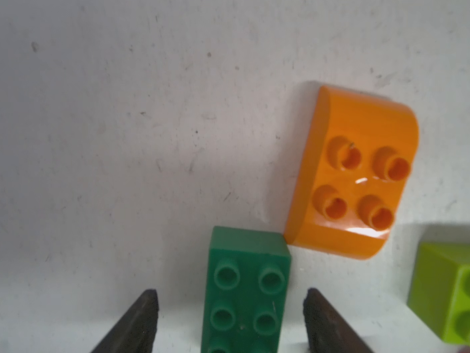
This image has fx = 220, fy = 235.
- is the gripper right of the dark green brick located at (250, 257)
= no
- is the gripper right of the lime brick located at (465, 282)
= no
